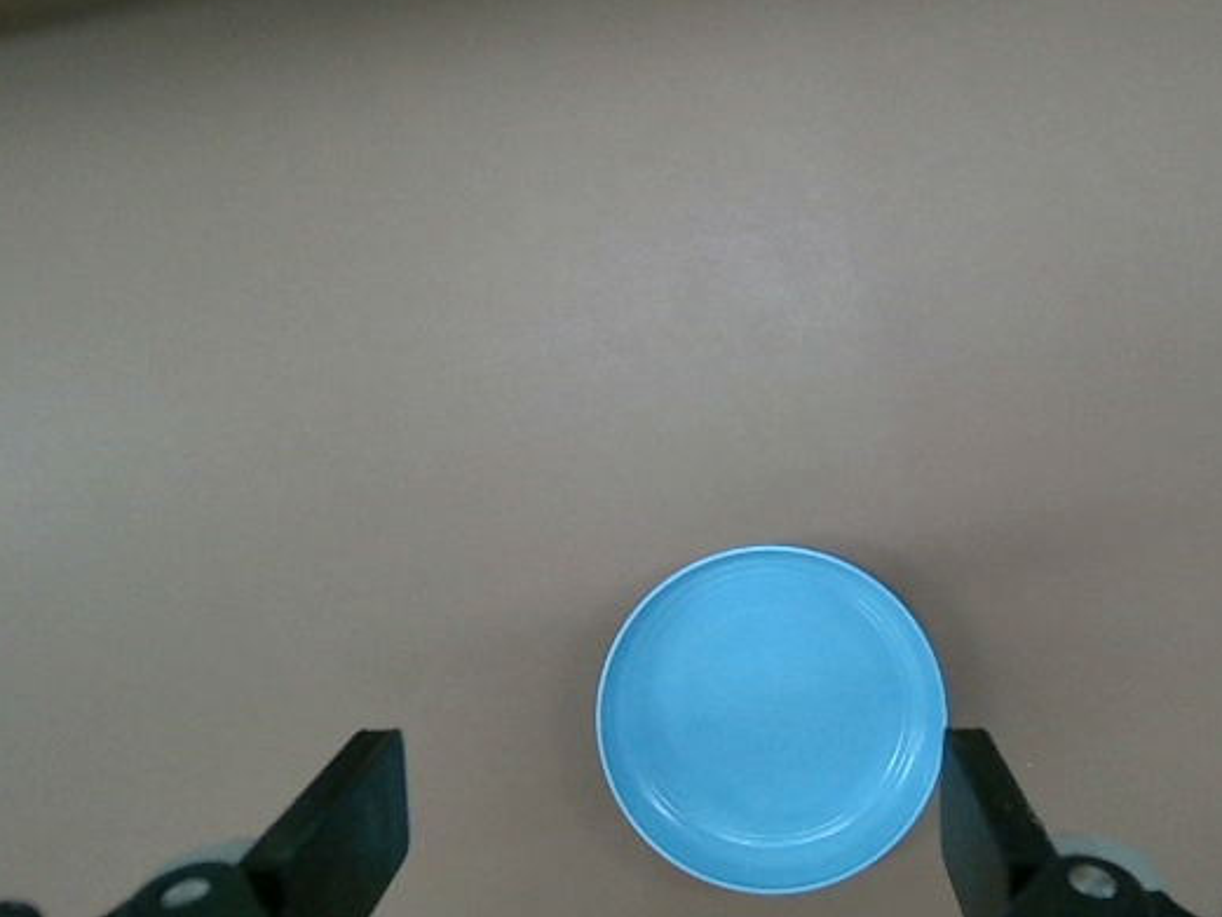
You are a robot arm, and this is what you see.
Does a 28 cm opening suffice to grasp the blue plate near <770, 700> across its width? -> Yes.
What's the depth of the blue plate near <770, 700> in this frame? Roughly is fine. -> 53 cm.
